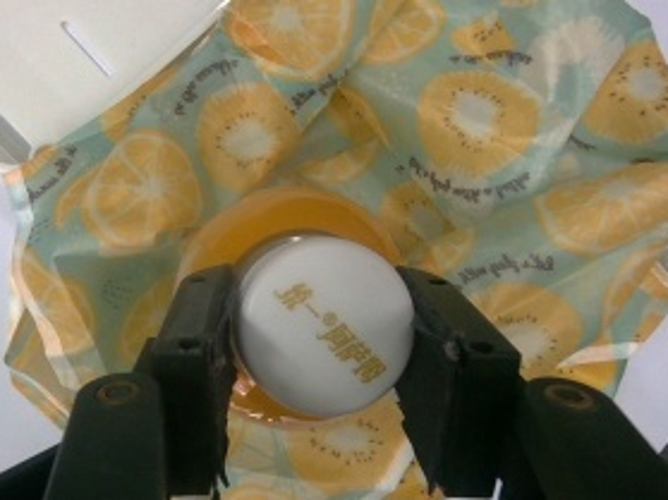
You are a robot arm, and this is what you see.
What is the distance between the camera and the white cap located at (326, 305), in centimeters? 9.4
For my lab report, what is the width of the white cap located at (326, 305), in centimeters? 3.2
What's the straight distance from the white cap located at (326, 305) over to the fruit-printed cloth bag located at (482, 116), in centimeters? 15.4
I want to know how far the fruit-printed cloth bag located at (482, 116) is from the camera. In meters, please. 0.207
